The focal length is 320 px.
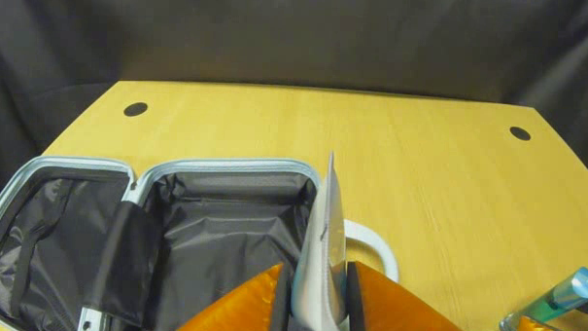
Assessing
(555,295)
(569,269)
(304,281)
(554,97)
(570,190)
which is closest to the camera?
(304,281)

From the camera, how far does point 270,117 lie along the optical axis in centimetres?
58.9

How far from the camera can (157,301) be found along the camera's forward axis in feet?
0.956

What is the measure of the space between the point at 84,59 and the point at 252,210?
627 millimetres

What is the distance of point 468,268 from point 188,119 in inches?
21.83

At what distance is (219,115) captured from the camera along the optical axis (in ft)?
1.939

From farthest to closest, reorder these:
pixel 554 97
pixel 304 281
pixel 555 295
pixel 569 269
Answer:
pixel 554 97
pixel 569 269
pixel 555 295
pixel 304 281

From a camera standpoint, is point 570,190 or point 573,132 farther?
point 573,132

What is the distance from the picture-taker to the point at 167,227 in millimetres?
364

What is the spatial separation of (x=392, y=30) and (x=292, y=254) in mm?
500

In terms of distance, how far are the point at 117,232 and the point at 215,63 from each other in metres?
0.470

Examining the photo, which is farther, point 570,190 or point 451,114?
point 451,114

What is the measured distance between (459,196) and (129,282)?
1.506ft

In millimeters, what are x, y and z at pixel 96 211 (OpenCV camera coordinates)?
(-252, 72, 336)

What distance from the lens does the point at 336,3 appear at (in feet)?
1.655

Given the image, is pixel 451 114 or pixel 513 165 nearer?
pixel 513 165

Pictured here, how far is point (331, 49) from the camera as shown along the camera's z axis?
58.4 cm

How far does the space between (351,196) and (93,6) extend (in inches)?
27.27

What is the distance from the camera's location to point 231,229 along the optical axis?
1.218 ft

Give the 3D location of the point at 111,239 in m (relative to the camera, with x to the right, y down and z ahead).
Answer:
(-0.193, 0.093, 0.280)

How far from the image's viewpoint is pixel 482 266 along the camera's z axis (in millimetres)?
332

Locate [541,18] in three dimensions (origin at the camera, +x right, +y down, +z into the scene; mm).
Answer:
(561, -367, 463)

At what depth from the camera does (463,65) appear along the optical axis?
593 millimetres
